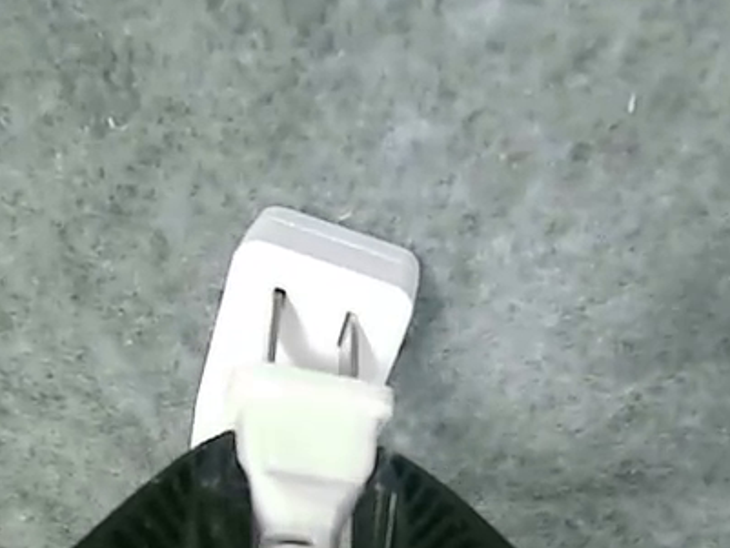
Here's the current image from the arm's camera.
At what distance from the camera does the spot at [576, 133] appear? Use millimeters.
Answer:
Approx. 122 mm.
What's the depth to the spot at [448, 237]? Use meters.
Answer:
Approx. 0.132 m.
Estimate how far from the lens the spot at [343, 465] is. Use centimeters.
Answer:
Approx. 11.8 cm.
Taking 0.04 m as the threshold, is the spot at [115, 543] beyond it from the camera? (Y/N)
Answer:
Y.
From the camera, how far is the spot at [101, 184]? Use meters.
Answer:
Approx. 0.139 m.
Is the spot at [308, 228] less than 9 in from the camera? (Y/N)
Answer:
Y.
